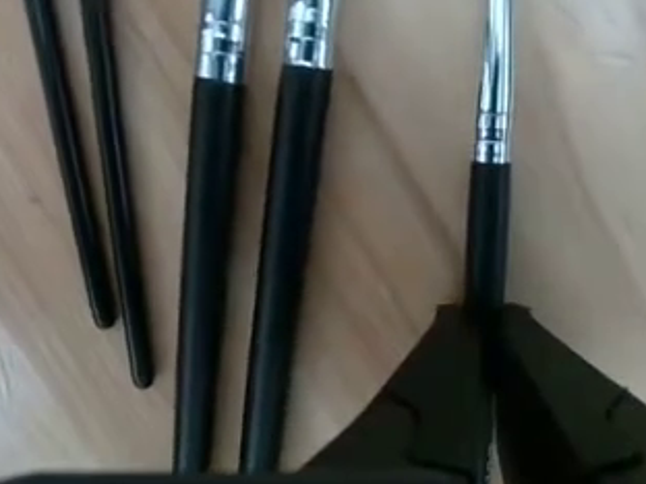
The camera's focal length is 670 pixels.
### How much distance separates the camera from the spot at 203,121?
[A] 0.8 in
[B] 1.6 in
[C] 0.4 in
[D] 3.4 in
D

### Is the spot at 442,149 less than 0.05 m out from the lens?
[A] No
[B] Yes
A

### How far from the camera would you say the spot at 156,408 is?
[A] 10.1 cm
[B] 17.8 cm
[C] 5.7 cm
A

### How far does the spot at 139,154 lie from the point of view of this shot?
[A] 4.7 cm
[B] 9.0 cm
B

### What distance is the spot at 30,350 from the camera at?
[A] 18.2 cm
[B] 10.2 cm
B

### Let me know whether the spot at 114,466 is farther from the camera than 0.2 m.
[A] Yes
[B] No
B

